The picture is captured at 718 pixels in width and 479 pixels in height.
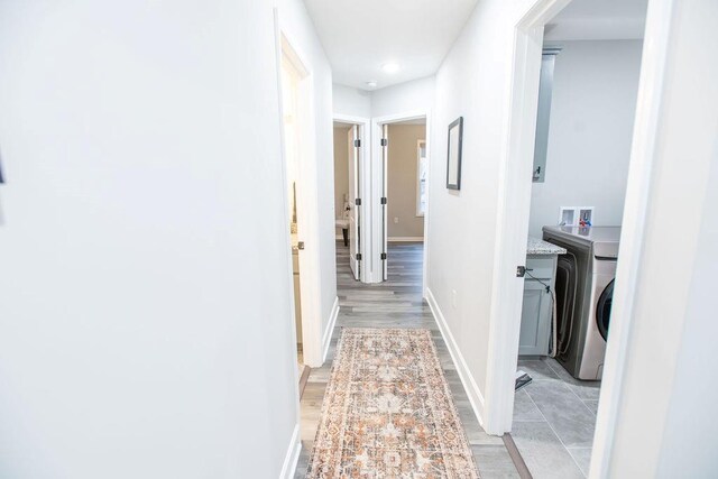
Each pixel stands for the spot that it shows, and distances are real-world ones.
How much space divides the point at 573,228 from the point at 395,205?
4768mm

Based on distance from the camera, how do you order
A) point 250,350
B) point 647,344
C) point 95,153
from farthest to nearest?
point 250,350
point 647,344
point 95,153

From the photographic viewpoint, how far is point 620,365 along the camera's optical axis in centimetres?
89

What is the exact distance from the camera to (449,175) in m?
2.82

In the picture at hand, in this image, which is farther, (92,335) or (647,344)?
(647,344)

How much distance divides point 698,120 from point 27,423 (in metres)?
1.24

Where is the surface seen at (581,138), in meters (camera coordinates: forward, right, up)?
(2.69, 1.78, 0.81)

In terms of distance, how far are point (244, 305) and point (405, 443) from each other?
1.29 metres

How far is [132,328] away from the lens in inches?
23.2

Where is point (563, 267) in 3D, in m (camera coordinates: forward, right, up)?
(2.45, 1.49, -0.20)

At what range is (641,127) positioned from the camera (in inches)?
32.0

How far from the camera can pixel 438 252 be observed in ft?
11.1

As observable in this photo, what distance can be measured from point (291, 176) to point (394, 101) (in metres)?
1.76

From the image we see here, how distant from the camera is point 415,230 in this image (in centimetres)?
732

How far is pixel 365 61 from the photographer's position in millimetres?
3057

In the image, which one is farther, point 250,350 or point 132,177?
point 250,350

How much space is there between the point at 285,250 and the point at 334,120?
2692 millimetres

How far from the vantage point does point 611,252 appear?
2.09 metres

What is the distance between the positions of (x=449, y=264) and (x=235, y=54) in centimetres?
233

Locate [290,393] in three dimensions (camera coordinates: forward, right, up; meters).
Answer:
(1.65, -0.34, -0.75)

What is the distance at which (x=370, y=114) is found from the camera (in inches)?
165

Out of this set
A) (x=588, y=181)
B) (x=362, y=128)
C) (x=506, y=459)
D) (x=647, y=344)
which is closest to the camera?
(x=647, y=344)

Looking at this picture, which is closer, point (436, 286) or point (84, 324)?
point (84, 324)
